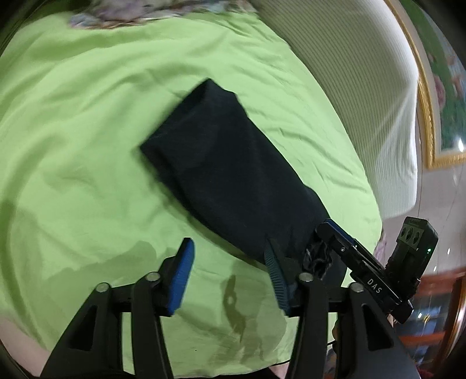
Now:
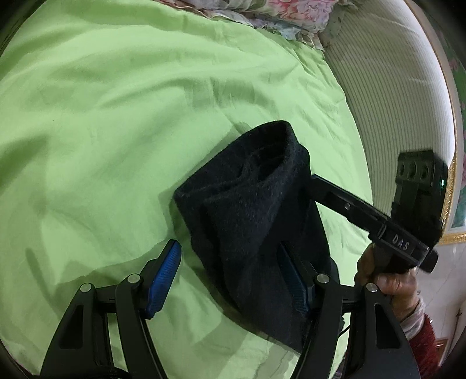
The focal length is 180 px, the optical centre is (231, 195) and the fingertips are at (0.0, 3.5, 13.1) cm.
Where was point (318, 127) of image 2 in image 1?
[262, 77]
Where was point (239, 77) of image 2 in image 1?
[169, 61]
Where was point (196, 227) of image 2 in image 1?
[158, 163]
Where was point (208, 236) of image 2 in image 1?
[165, 166]
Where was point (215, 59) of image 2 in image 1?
[150, 54]
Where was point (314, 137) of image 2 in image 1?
[259, 86]
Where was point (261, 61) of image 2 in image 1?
[190, 41]
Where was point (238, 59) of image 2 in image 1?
[169, 47]
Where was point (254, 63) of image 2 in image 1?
[182, 45]
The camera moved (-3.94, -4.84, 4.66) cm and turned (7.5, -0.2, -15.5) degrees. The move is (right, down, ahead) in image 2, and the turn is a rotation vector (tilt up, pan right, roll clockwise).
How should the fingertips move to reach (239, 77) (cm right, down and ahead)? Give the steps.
Match in image 1: (169, 61)
Lens distortion: too large to triangulate
Depth ≈ 15.7 cm
Right of the camera ≈ 0.9 cm
Down from the camera ≈ -12.1 cm
From the fingertips = (right, down, depth) - fingertips = (0.9, -12.1, 15.7) - (0.0, 3.5, 13.1) = (0.9, -15.6, 2.6) cm
Would closing now pinch that exact spot? no
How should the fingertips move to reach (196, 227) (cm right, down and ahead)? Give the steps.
Match in image 1: (158, 163)
Lens distortion: too large to triangulate
Depth ≈ 11.6 cm
Right of the camera = (x - centre x) · depth / focal length = (196 - 231) · 11.6 / 180 = -2.3 cm
Down from the camera = (y - centre y) · depth / focal length = (227 - 195) · 11.6 / 180 = 2.1 cm
From the fingertips = (right, down, depth) - fingertips = (-2.3, 2.1, 11.6) - (0.0, 3.5, 13.1) = (-2.3, -1.4, -1.5) cm
Would closing now pinch that exact spot? maybe
